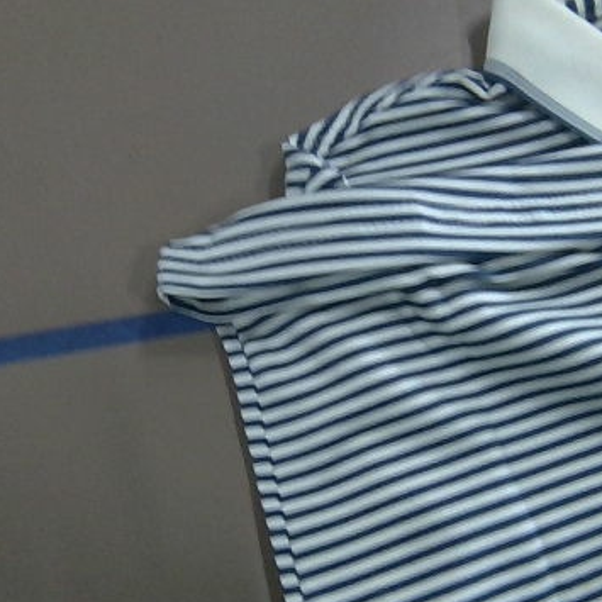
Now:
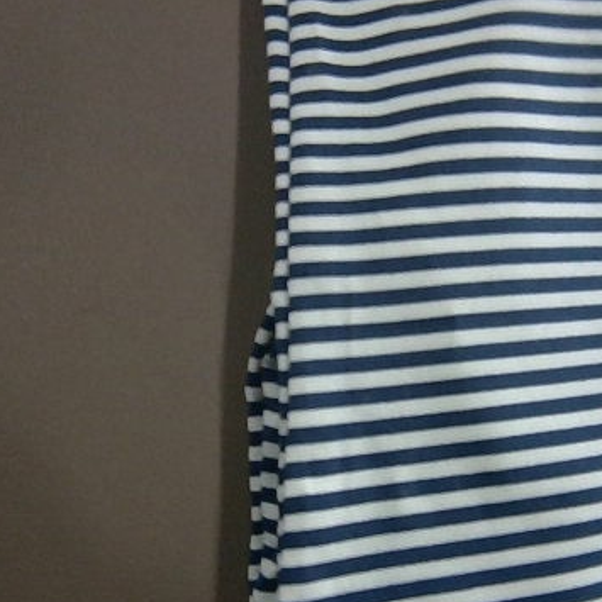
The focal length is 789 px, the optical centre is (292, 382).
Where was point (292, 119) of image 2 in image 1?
out of view
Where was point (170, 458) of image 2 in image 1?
out of view
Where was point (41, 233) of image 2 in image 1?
out of view
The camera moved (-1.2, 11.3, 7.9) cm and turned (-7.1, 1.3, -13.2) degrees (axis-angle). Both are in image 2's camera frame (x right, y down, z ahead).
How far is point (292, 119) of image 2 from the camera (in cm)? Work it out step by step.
Same point in image 1: out of view, so can't triangulate
Depth by eye ≈ 17.6 cm
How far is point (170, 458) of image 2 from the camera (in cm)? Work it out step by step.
Same point in image 1: out of view, so can't triangulate
Depth by eye ≈ 16.8 cm
